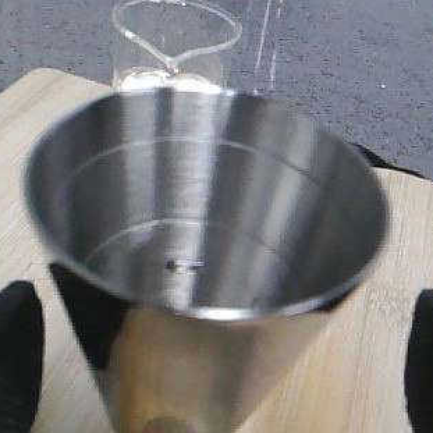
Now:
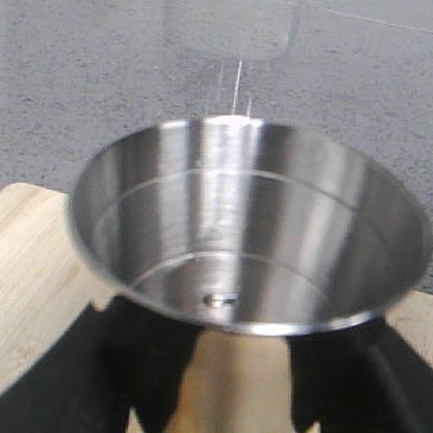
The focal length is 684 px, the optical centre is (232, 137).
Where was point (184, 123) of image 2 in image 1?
moved
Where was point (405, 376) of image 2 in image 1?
on the gripper
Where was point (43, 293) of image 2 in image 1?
hidden
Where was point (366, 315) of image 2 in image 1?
on the gripper
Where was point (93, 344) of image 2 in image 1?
on the gripper
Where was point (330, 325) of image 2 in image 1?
on the gripper
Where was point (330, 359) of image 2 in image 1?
on the gripper
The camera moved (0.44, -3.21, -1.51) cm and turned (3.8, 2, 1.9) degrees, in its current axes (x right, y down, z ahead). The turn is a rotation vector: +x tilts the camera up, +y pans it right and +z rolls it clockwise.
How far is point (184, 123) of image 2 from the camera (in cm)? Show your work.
Match in image 1: it moved, so can't triangulate
Depth by eye ≈ 10.8 cm
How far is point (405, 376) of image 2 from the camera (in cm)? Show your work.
Match in image 1: it moves with the camera, so can't triangulate
Depth by eye ≈ 8.5 cm
